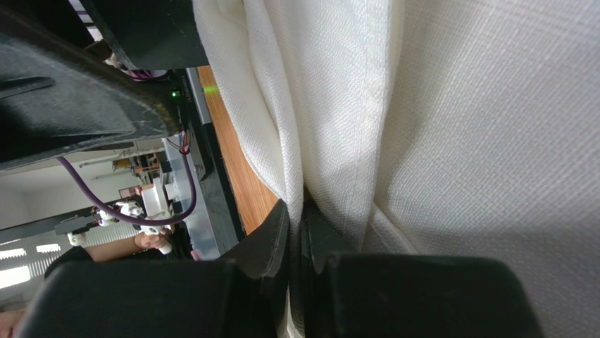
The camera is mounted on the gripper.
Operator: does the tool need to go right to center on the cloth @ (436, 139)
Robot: yes
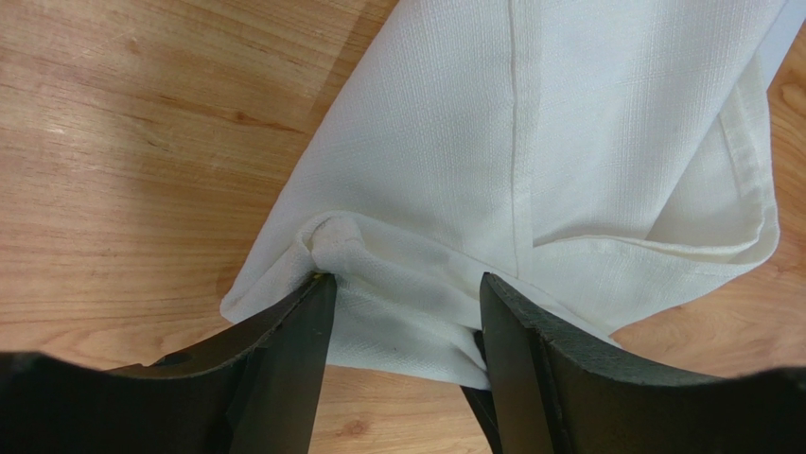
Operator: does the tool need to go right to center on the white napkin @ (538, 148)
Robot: yes
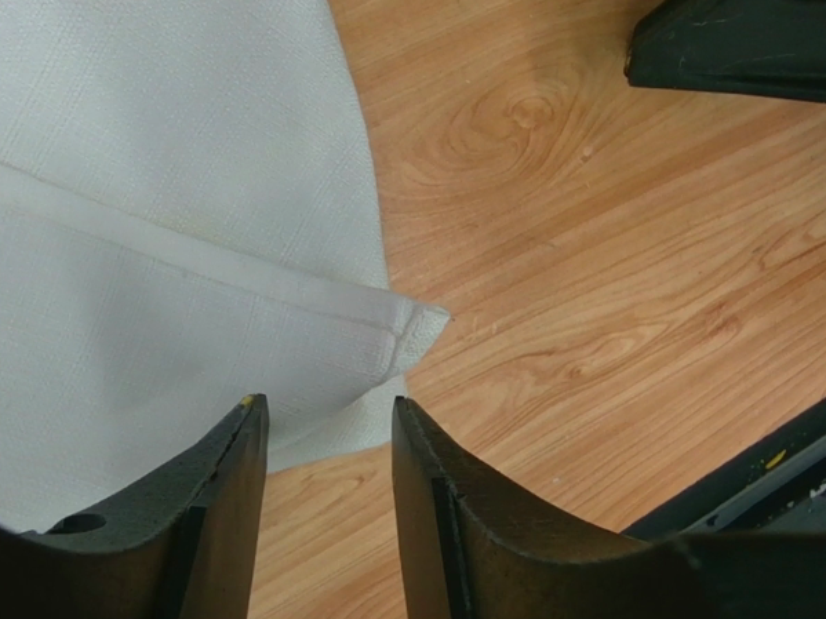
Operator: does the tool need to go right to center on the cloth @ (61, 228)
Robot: no
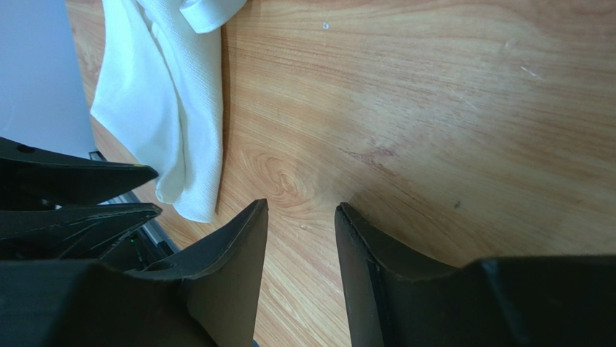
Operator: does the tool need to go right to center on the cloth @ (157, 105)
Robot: no
